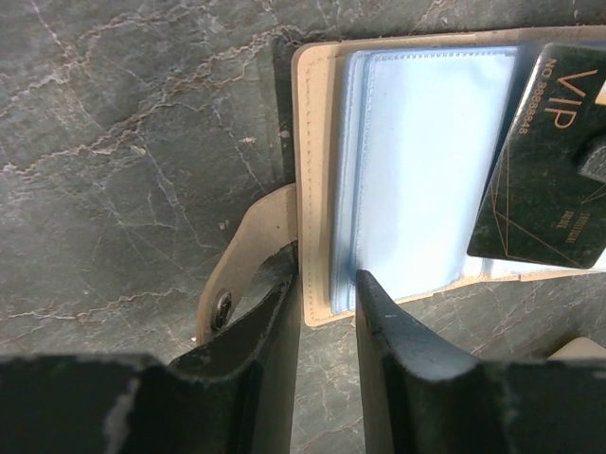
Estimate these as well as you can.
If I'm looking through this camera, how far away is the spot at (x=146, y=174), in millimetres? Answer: 119
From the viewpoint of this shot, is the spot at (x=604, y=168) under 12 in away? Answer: Yep
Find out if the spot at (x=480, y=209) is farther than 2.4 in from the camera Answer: Yep
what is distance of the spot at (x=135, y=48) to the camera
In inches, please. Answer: 4.1
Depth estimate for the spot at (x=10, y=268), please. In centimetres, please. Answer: 12.0
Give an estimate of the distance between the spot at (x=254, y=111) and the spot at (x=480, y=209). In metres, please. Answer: 0.092
